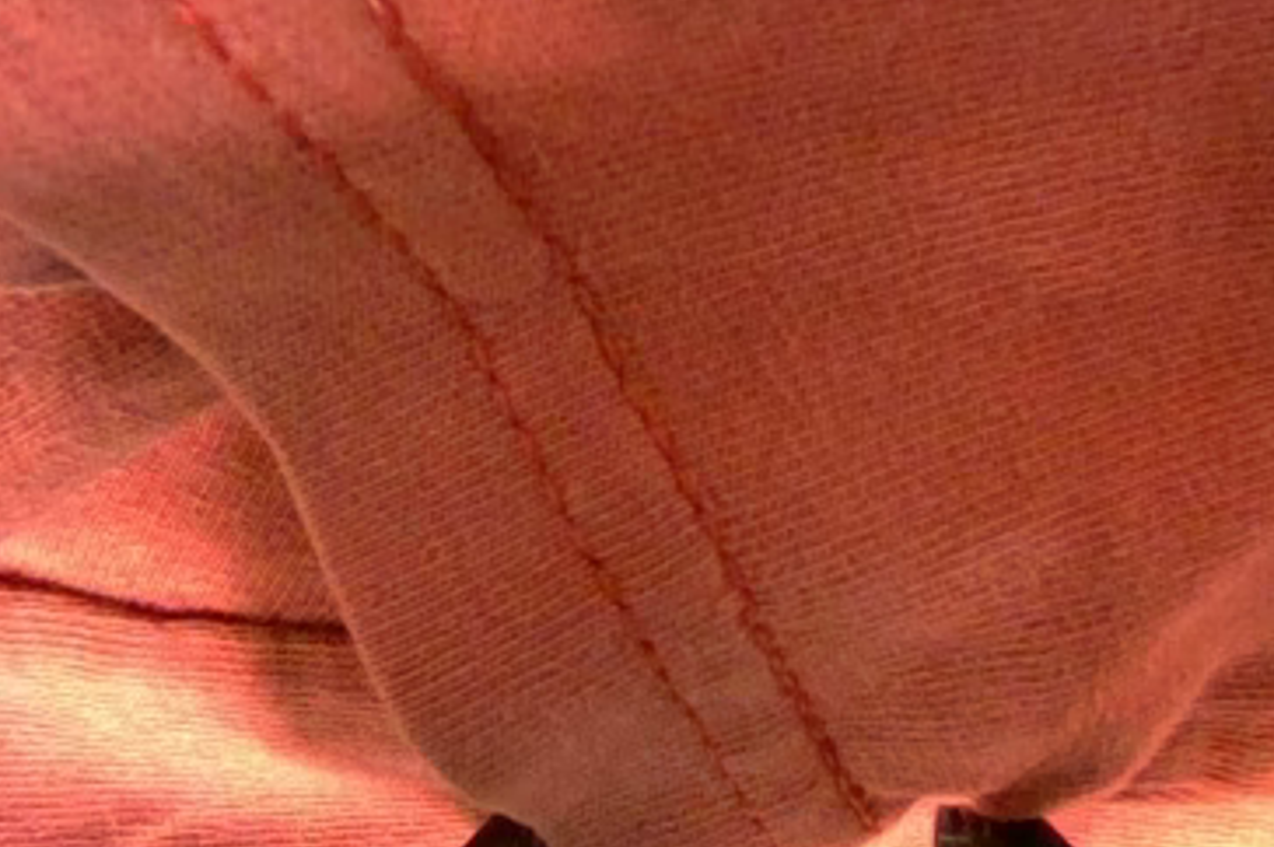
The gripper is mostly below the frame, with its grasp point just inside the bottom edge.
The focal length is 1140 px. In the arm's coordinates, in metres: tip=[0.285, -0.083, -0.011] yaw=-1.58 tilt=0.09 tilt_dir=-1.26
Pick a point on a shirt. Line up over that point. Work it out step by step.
Shirt: pixel (866, 218)
Spot straight below the gripper: (753, 835)
Offset right in the picture ≈ 0.006 m
Offset up in the picture ≈ 0.054 m
Picture right, in the arm's axes = (cos(yaw), sin(yaw)) = (cos(-1.58), sin(-1.58)) = (-0.009, -1.000)
Picture up, in the arm's axes = (-sin(yaw), cos(yaw)) = (1.000, -0.009)
Move = offset right × picture right + offset up × picture up = 0.006 × (-0.009, -1.000) + 0.054 × (1.000, -0.009) = (0.054, -0.006) m
New position = tip + move = (0.285, -0.083) + (0.054, -0.006) = (0.339, -0.089) m
Distance to move = √(0.054² + (-0.006)²) = 0.054 m
Already lined up (within 0.02 m)? 0.054 ≥ 0.02, so no
